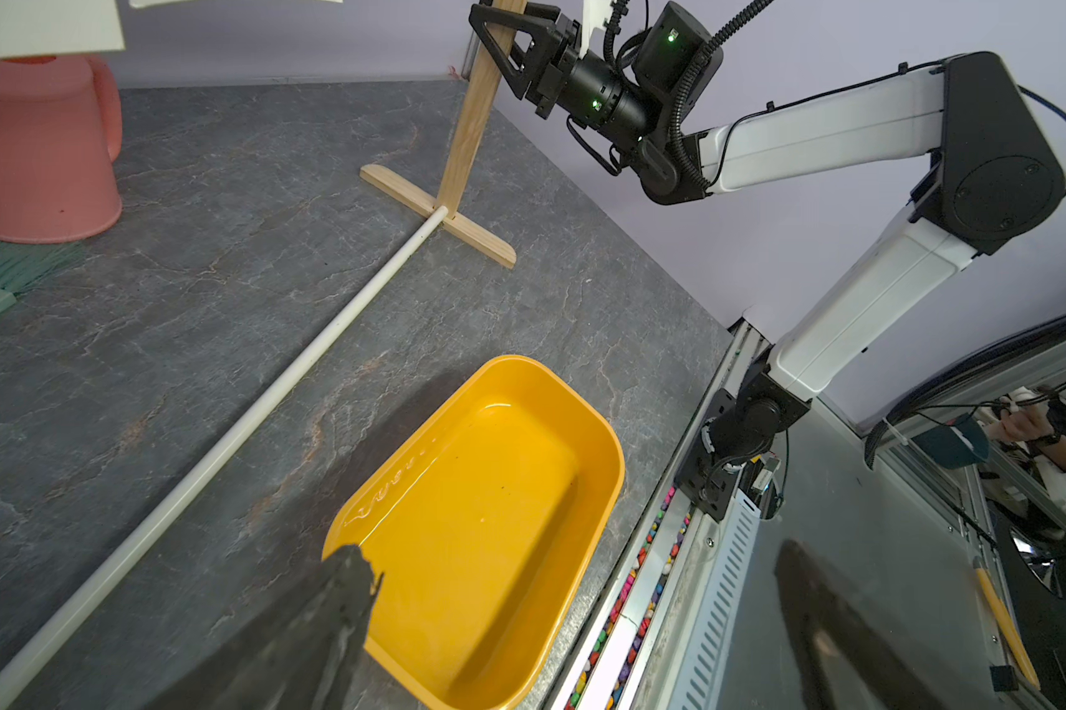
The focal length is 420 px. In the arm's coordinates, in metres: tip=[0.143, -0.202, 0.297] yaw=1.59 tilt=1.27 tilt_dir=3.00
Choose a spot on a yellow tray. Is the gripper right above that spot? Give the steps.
Yellow tray: pixel (479, 545)
Spot straight below the gripper: (391, 682)
Gap right in the picture ≈ 0.058 m
Gap up in the picture ≈ 0.094 m
Picture right, in the arm's axes = (cos(yaw), sin(yaw)) = (cos(1.59), sin(1.59)) = (-0.019, 1.000)
Picture up, in the arm's axes = (-sin(yaw), cos(yaw)) = (-1.000, -0.019)
Move = gap right * picture right + gap up * picture up = 0.058 * (-0.019, 1.000) + 0.094 * (-1.000, -0.019) = (-0.095, 0.056) m
Goal = tip + move = (0.143, -0.202) + (-0.095, 0.056) = (0.048, -0.146) m
Distance to move = sqrt((-0.095)^2 + 0.056^2) = 0.110 m
Lined up (within 0.02 m)? 0.110 >= 0.02, so no
